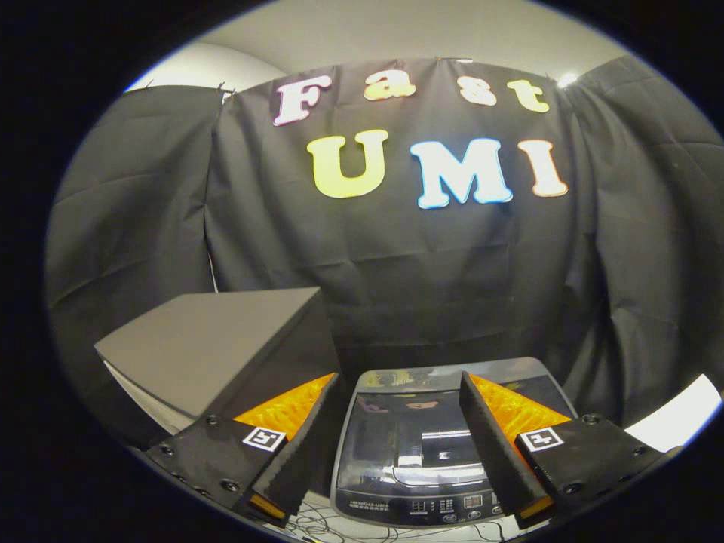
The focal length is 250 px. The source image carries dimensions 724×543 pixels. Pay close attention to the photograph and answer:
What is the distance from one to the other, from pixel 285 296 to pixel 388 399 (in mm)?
265

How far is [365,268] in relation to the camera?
35.87 inches

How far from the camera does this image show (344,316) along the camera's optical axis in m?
0.957

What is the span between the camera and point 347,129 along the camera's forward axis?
0.866m

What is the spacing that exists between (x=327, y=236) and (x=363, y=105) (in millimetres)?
678

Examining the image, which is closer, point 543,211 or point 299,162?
point 543,211

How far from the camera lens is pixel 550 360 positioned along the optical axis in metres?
0.834

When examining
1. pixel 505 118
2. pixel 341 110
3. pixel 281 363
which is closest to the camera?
pixel 281 363

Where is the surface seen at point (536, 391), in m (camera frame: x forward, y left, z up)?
(0.285, -0.279, -0.231)

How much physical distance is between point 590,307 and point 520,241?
0.535m

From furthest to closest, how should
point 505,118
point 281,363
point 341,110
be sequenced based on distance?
point 341,110 → point 505,118 → point 281,363

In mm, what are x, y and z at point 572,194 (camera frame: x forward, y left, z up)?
(687, -827, 382)

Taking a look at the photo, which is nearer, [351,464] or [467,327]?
[351,464]

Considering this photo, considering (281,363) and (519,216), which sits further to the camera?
(519,216)

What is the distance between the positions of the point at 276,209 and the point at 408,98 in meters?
0.762

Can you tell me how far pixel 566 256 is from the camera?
2.431 feet

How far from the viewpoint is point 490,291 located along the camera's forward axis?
0.813 metres

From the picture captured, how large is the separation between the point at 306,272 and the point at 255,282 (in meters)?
0.229

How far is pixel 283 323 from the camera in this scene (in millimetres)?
280

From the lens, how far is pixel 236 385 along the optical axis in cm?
17.7

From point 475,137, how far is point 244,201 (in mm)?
948

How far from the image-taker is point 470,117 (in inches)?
28.84

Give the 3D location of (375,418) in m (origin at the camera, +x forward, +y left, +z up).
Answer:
(0.343, -0.011, -0.280)
